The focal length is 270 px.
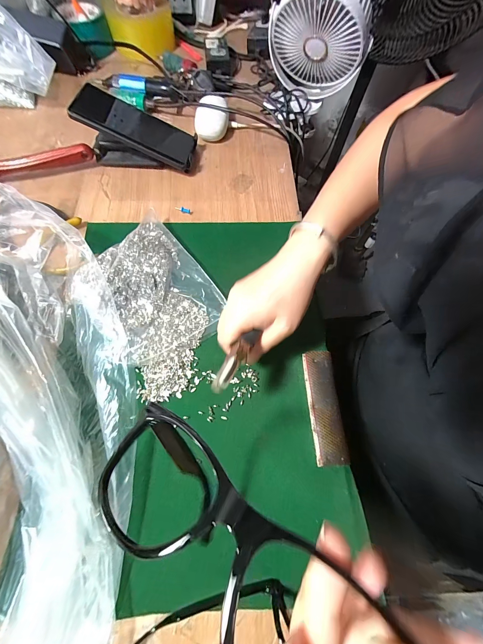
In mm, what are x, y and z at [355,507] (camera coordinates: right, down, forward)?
(109, 177, 255)

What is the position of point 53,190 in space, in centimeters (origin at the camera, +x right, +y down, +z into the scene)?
(-29.0, -20.2, 41.0)

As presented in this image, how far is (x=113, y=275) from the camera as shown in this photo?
1.033 feet

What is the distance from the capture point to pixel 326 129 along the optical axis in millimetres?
1186

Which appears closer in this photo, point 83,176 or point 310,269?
point 310,269

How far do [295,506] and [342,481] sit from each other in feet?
0.17

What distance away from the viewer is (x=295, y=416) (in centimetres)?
28.8

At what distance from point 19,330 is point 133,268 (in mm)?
131

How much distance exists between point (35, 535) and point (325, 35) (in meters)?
0.70

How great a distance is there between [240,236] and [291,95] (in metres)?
0.32

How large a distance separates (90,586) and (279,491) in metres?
0.17

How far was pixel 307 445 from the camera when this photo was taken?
278 millimetres

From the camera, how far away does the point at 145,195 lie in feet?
1.34

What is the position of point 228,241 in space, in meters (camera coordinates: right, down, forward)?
(-0.018, -0.115, 0.380)

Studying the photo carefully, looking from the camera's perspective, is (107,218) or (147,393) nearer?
(147,393)

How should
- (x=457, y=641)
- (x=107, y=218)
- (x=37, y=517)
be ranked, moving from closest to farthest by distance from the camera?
(x=457, y=641), (x=37, y=517), (x=107, y=218)

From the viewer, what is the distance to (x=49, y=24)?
48.3cm

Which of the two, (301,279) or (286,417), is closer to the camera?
(301,279)

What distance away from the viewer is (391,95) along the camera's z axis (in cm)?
105.0

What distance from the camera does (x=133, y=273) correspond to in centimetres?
32.4

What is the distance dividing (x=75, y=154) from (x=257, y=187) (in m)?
0.28

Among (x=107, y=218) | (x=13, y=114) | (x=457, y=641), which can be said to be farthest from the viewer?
(x=13, y=114)

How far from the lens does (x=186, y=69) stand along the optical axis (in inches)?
19.53
